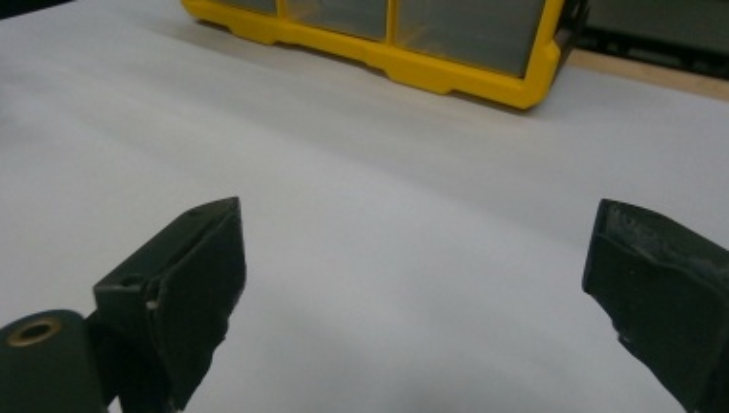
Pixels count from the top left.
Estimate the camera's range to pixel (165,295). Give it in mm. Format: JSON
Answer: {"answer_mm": 66}
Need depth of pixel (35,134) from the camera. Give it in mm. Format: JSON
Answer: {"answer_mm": 302}
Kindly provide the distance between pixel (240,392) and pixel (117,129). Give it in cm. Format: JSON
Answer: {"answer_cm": 23.3}
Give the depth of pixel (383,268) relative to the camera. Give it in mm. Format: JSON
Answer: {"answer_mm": 214}
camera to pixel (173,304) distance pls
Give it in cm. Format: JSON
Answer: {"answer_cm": 6.8}
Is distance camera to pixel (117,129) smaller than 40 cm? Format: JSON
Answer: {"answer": true}
